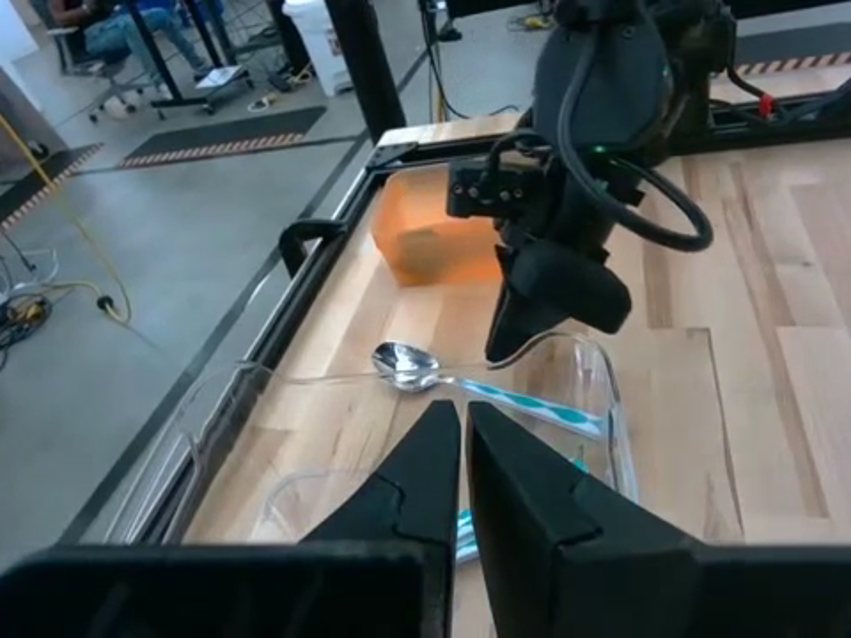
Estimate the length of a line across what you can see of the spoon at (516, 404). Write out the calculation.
Real size ≈ 18.6 cm
Endpoints: (373, 357), (602, 433)
Size in pixels = √((602 - 373)² + (433 - 357)²) = 241 px
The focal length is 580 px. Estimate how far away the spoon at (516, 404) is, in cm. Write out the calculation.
Depth = focal length · real size / size in pixels = 580 · 18.6 / 241 = 44.8 cm
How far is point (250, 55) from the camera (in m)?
4.832
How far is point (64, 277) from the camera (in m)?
2.838
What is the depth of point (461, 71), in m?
3.521
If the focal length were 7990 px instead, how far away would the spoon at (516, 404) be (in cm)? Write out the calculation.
Depth = focal length · real size / size in pixels = 7990 · 18.6 / 241 = 616.7 cm
